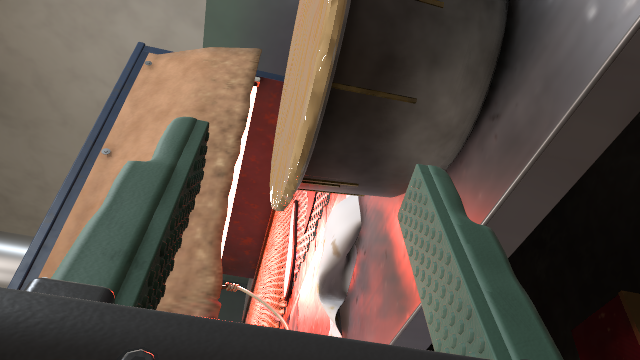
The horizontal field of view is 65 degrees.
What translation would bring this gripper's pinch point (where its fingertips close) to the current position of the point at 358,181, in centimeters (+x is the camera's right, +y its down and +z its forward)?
(2.4, 0.3, 11.8)

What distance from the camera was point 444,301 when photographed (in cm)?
11.4

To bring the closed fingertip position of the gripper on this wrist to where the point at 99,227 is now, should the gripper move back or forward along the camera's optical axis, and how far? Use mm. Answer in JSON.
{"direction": "back", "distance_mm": 59}

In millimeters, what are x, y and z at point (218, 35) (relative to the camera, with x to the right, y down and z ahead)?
(-417, -593, 2082)

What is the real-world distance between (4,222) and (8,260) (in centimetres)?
203.7

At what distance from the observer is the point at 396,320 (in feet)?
1.027

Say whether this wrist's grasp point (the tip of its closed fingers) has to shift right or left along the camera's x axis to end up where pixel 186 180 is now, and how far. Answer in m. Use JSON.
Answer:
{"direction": "left", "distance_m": 0.027}

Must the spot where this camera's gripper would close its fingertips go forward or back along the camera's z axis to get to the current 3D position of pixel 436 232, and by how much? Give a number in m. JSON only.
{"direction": "back", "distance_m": 0.028}

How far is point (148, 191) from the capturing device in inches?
4.17

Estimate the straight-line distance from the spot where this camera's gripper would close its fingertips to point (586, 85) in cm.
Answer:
10.0

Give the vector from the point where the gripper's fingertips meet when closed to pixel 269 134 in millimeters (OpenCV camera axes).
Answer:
(-150, -136, 1391)

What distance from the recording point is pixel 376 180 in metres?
0.268

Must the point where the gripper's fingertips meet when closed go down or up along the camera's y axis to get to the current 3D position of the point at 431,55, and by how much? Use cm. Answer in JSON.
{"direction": "up", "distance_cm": 5.2}

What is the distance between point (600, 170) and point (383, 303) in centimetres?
115.7

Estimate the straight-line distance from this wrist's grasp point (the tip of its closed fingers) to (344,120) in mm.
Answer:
85

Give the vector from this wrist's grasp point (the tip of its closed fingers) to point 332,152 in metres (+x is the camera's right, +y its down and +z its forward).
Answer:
(0.009, -0.011, 0.094)

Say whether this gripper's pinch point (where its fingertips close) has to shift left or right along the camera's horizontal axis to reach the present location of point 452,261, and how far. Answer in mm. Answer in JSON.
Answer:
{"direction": "right", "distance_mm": 33}

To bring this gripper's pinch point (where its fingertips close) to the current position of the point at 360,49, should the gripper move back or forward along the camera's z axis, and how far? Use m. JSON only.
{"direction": "forward", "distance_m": 0.065}

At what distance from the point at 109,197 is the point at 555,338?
1.456 metres

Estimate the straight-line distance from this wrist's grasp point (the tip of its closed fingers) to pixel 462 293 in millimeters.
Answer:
63
